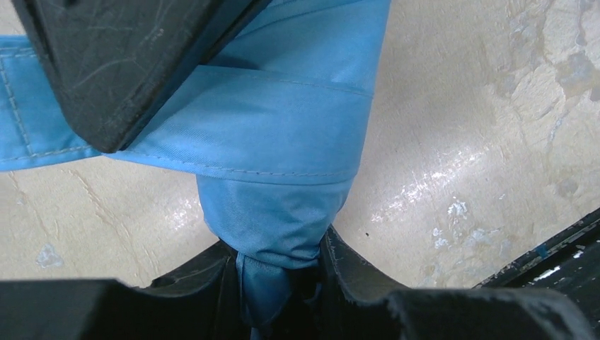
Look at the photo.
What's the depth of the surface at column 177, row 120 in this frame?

Roughly 84 mm.

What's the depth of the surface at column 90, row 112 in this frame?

Roughly 72 mm.

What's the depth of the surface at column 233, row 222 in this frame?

Roughly 94 mm.

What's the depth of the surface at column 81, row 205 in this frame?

Roughly 206 mm.

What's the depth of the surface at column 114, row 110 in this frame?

Roughly 70 mm.

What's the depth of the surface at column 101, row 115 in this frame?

Roughly 71 mm.

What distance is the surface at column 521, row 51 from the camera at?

Roughly 198 mm.

